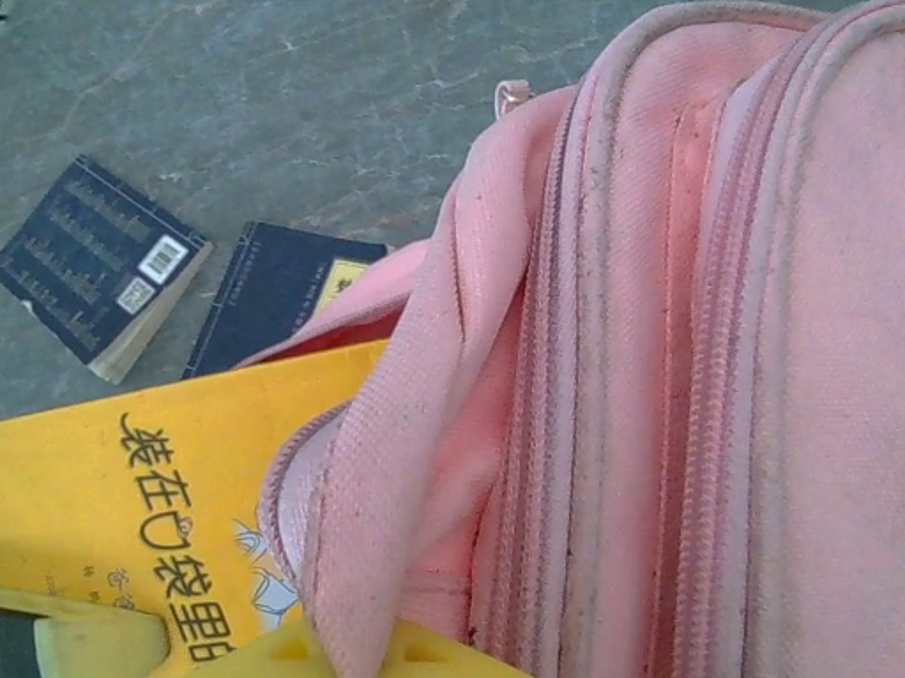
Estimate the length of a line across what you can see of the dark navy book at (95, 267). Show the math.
True size ~ 13.0 cm
Endpoints: (50, 329), (147, 196)
Apparent size = sqrt((147 - 50)**2 + (329 - 196)**2) = 165 px
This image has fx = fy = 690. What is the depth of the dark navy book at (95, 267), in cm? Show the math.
Depth = focal length * true size / apparent size = 690 * 13.0 / 165 = 54.4 cm
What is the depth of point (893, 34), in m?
0.11
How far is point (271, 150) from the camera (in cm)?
52.4
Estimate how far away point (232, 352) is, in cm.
48.0
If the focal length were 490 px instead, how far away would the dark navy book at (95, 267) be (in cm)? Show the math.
Depth = focal length * true size / apparent size = 490 * 13.0 / 165 = 38.6 cm
